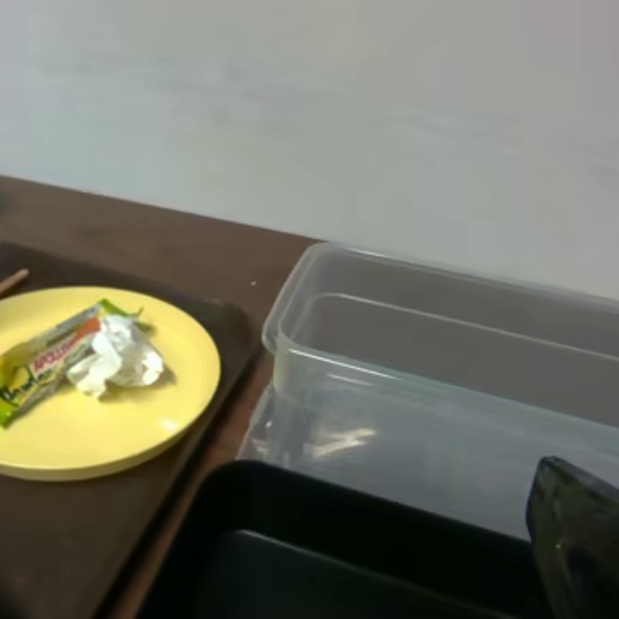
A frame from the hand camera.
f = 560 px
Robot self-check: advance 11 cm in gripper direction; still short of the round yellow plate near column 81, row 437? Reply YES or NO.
YES
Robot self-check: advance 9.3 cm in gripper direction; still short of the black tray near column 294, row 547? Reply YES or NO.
YES
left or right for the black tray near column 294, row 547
right
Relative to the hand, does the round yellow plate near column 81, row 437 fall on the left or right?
left
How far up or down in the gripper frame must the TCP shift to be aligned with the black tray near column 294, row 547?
15.5 cm down
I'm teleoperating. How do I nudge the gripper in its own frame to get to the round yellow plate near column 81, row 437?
9.6 cm to the left, then 13.5 cm down, then 19.4 cm forward
